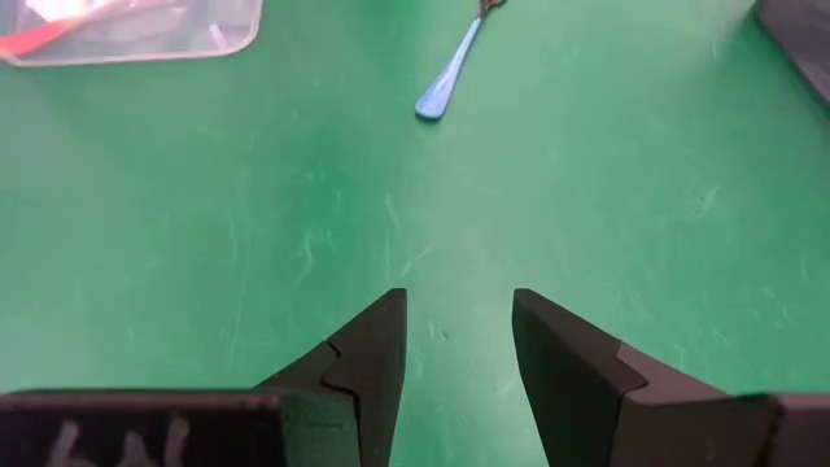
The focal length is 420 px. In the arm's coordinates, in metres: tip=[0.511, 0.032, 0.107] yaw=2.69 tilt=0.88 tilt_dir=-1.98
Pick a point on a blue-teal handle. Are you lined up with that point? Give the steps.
Blue-teal handle: at (431, 105)
Where the gripper would land if it went straight down: (454, 382)
Error right in the image: about -0.010 m
Error up in the image: about 0.165 m
Image right, in the arm's axes = (cos(yaw), sin(yaw)) = (cos(2.69), sin(2.69)) = (-0.900, 0.436)
Image up, in the arm's axes = (-sin(yaw), cos(yaw)) = (-0.436, -0.900)
Move = error right * image right + error up * image up = -0.010 * (-0.900, 0.436) + 0.165 * (-0.436, -0.900) = (-0.063, -0.153) m
New position = tip + move = (0.511, 0.032) + (-0.063, -0.153) = (0.448, -0.121) m
Length of the move = sqrt((-0.063)^2 + (-0.153)^2) = 0.165 m
Lined up (within 0.02 m)? 0.165 >= 0.02, so no
